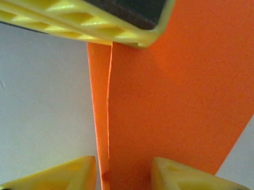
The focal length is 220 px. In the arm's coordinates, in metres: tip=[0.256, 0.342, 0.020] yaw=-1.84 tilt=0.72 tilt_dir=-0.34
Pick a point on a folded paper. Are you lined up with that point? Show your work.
Folded paper: pixel (194, 67)
Going straight down, the gripper lands at: (123, 166)
Error right in the image ≈ 0.035 m
Error up in the image ≈ 0.048 m
Image right, in the arm's axes = (cos(yaw), sin(yaw)) = (cos(-1.84), sin(-1.84)) = (-0.266, -0.964)
Image up, in the arm's axes = (-sin(yaw), cos(yaw)) = (0.964, -0.266)
Move = error right × image right + error up × image up = 0.035 × (-0.266, -0.964) + 0.048 × (0.964, -0.266) = (0.037, -0.047) m
New position = tip + move = (0.256, 0.342) + (0.037, -0.047) = (0.293, 0.295) m
Distance to move = √(0.037² + (-0.047)²) = 0.060 m
Lined up (within 0.02 m)? 0.060 ≥ 0.02, so no
